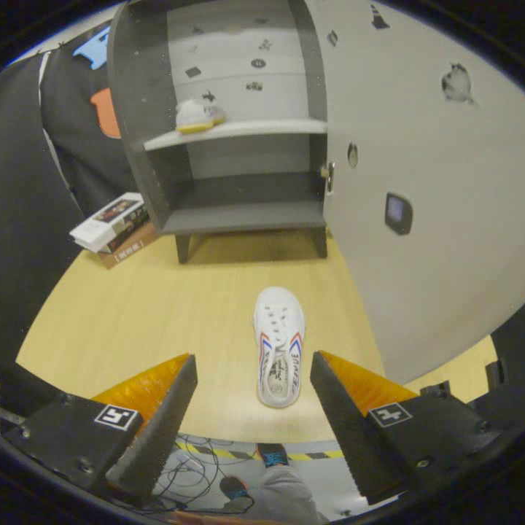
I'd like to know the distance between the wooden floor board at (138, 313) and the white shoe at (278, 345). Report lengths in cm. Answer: Approximately 31.5 cm.
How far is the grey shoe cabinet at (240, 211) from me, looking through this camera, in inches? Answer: The camera is 19.4 in from the grey shoe cabinet at (240, 211).
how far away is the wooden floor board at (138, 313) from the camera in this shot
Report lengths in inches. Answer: The depth is 18.6 in.
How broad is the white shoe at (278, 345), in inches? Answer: The white shoe at (278, 345): about 2.6 in.
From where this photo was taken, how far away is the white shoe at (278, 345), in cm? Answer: Somewhere near 33.1 cm.
